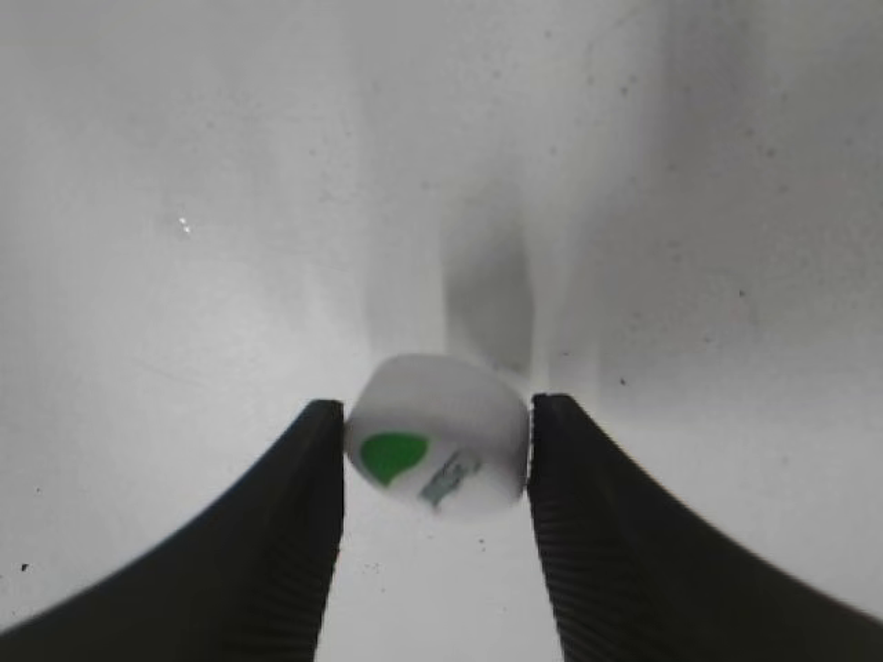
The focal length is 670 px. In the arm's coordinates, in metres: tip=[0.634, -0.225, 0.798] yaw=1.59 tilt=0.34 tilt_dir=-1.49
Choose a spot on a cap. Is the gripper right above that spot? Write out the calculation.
Cap: at (439, 448)
Going straight down, the gripper lands at: (438, 447)
Error right in the image ≈ 0.004 m
Error up in the image ≈ 0.009 m
Image right, in the arm's axes = (cos(yaw), sin(yaw)) = (cos(1.59), sin(1.59)) = (-0.019, 1.000)
Image up, in the arm's axes = (-sin(yaw), cos(yaw)) = (-1.000, -0.019)
Move = error right * image right + error up * image up = 0.004 * (-0.019, 1.000) + 0.009 * (-1.000, -0.019) = (-0.009, 0.004) m
Target = tip + move = (0.634, -0.225) + (-0.009, 0.004) = (0.625, -0.221) m
Distance to move = sqrt((-0.009)^2 + 0.004^2) = 0.010 m
Lined up (within 0.02 m)? 0.010 < 0.02, so yes
